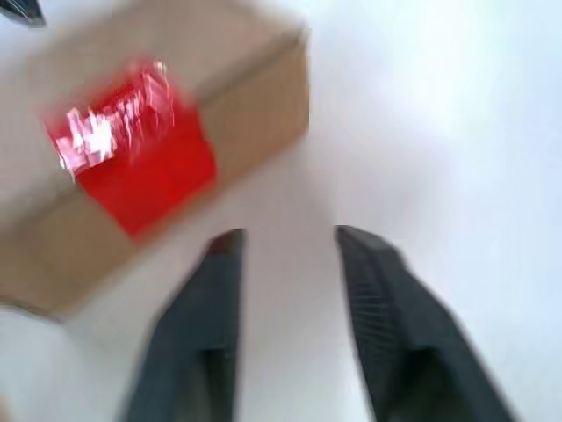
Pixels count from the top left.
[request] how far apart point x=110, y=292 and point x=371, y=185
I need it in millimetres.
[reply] My estimate is 129 mm.
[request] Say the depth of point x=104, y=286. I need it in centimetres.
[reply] I'd say 15.7 cm.
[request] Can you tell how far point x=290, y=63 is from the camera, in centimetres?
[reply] Looks like 14.0 cm.
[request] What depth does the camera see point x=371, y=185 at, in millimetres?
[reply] I'd say 162 mm.
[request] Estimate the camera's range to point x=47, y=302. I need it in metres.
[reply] Estimated at 0.141 m.
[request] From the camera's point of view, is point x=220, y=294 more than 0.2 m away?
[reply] No.
